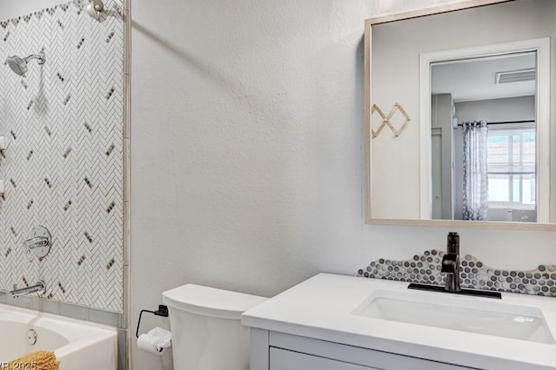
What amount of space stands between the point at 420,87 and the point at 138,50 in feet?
4.02

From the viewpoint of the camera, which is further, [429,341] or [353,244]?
[353,244]

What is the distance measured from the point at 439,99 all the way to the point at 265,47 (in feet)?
2.18

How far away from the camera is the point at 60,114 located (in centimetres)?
194

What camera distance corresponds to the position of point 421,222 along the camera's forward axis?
1224mm

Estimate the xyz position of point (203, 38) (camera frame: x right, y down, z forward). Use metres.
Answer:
(-0.31, -0.61, 1.63)

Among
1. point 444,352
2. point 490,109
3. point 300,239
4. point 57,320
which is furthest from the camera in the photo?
point 57,320

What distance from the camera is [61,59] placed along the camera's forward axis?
195 centimetres

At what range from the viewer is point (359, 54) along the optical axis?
1.34 m

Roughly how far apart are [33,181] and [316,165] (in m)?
1.52

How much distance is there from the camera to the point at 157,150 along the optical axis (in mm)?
1724

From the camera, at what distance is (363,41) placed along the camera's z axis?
1.33 m

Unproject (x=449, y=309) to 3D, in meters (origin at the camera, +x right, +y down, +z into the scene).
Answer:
(0.47, 0.34, 1.09)

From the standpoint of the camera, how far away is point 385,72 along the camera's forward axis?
1.29 metres

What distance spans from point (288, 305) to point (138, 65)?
4.30ft

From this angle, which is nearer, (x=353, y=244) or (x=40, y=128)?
(x=353, y=244)

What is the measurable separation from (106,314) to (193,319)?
71 cm

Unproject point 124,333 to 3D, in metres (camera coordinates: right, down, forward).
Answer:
(-0.69, 0.67, 1.77)

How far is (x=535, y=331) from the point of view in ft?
3.13

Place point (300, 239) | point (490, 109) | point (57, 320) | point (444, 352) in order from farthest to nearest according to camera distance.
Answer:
point (57, 320), point (300, 239), point (490, 109), point (444, 352)

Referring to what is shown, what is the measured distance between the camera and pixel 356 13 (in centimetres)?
134

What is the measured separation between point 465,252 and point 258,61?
983 millimetres

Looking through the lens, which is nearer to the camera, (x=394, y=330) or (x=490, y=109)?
(x=394, y=330)
